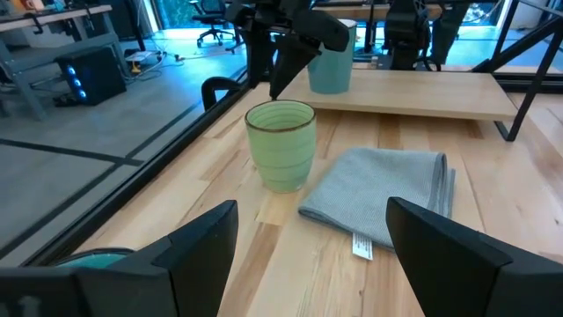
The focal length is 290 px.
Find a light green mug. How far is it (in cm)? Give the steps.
Location: (280, 120)
Endpoints: (280, 100), (280, 192)
Size in the image = 192 - 100 = 92 px
Real size: about 12.3 cm
Distance = focal length * real size / size in the image = 290 * 12.3 / 92 = 38.8 cm
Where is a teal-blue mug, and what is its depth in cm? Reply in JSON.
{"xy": [329, 67], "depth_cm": 50.7}
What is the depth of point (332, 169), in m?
0.399
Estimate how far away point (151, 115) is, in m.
2.701
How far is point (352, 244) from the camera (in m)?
0.311
